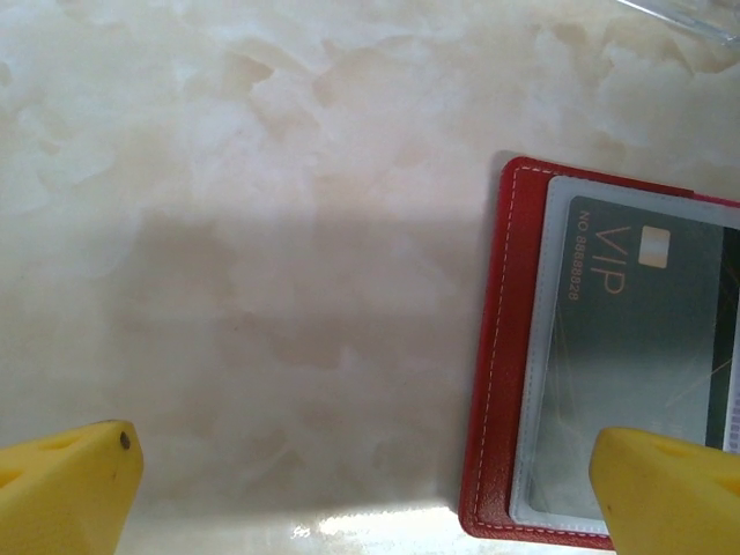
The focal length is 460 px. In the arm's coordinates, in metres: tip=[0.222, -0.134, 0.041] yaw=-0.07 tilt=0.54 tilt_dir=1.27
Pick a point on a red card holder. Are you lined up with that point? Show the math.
Red card holder: pixel (525, 176)
Where the gripper would land: (350, 415)
Offset right in the picture ≈ 0.047 m
Offset up in the picture ≈ 0.066 m
Picture right, in the arm's axes = (cos(yaw), sin(yaw)) = (cos(-0.07), sin(-0.07)) = (0.998, -0.070)
Picture up, in the arm's axes = (-sin(yaw), cos(yaw)) = (0.070, 0.998)
Move = offset right · picture right + offset up · picture up = 0.047 · (0.998, -0.070) + 0.066 · (0.070, 0.998) = (0.052, 0.063) m
Goal = tip + move = (0.222, -0.134) + (0.052, 0.063) = (0.274, -0.071) m
Distance to move = √(0.052² + 0.063²) = 0.082 m
Lined up (within 0.02 m)? 0.082 ≥ 0.02, so no
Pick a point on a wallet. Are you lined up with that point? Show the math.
Wallet: pixel (609, 311)
Where the gripper would land: (350, 415)
Offset right in the picture ≈ 0.070 m
Offset up in the picture ≈ 0.029 m
Picture right, in the arm's axes = (cos(yaw), sin(yaw)) = (cos(-0.07), sin(-0.07)) = (0.998, -0.070)
Picture up, in the arm's axes = (-sin(yaw), cos(yaw)) = (0.070, 0.998)
Move = offset right · picture right + offset up · picture up = 0.070 · (0.998, -0.070) + 0.029 · (0.070, 0.998) = (0.072, 0.024) m
Goal = tip + move = (0.222, -0.134) + (0.072, 0.024) = (0.294, -0.110) m
Distance to move = √(0.072² + 0.024²) = 0.076 m
Lined up (within 0.02 m)? 0.076 ≥ 0.02, so no
